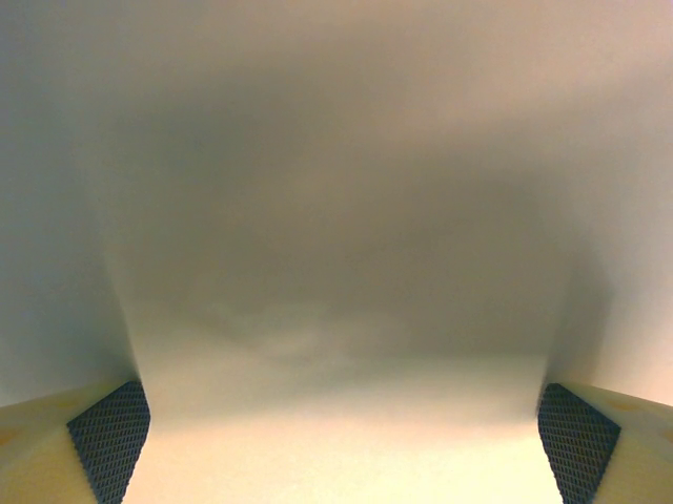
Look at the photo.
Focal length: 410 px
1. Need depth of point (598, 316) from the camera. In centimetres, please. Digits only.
8.6
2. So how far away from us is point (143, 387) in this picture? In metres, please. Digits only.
0.092
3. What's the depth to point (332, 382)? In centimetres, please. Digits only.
9.2
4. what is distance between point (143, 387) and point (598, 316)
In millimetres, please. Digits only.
101
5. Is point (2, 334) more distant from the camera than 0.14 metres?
No.
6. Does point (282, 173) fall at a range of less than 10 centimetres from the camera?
Yes.
